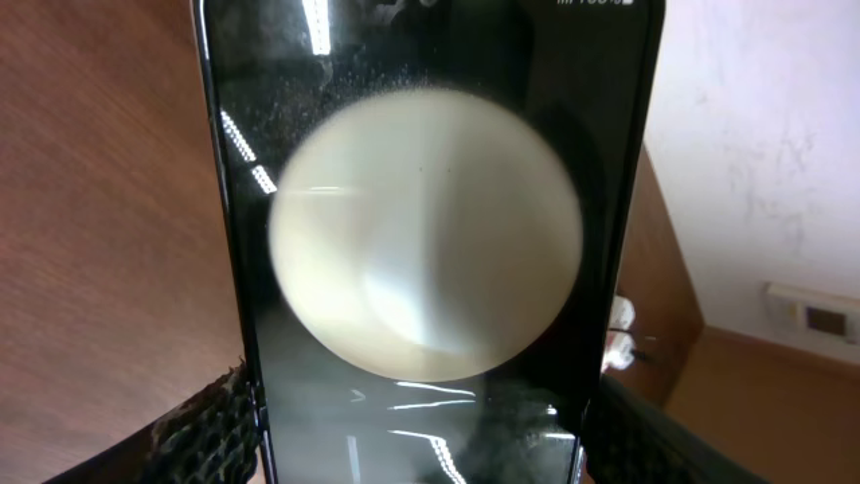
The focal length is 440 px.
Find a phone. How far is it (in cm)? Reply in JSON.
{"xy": [554, 58], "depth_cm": 7.8}
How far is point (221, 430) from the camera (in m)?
0.08
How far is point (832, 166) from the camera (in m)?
0.54
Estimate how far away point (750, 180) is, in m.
0.63
